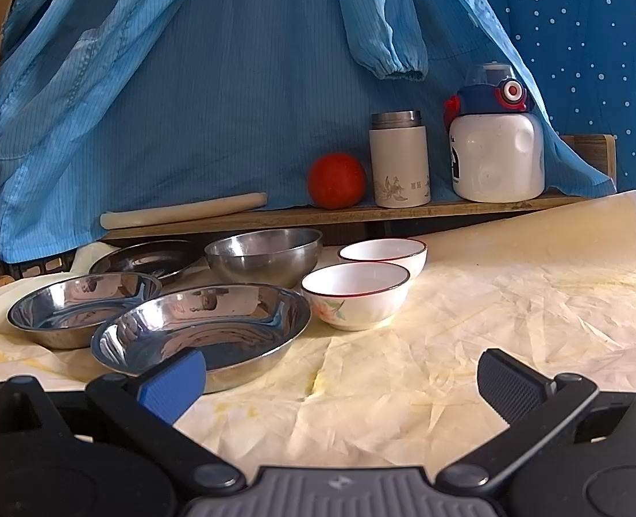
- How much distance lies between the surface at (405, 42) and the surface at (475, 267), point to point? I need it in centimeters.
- 26.7 cm
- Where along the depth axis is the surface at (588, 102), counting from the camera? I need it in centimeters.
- 49.3 cm
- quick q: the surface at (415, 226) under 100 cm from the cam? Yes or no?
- yes
